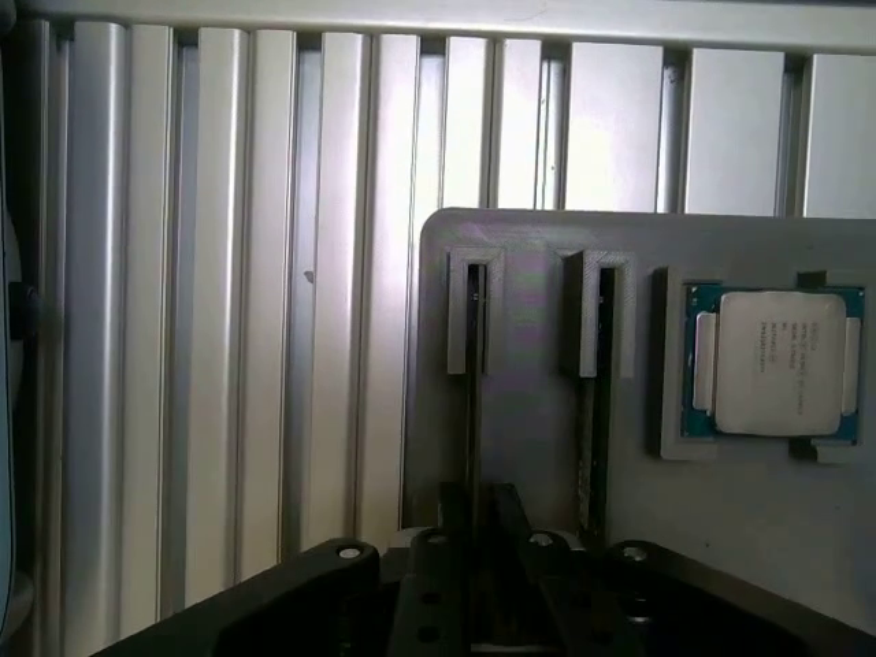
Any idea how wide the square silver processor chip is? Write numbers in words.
thirty-nine millimetres
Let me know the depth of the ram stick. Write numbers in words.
one hundred fifty millimetres
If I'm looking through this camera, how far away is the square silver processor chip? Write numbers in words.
one hundred fifty-seven millimetres
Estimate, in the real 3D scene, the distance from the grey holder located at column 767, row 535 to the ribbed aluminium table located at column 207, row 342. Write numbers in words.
one hundred ninety-four millimetres
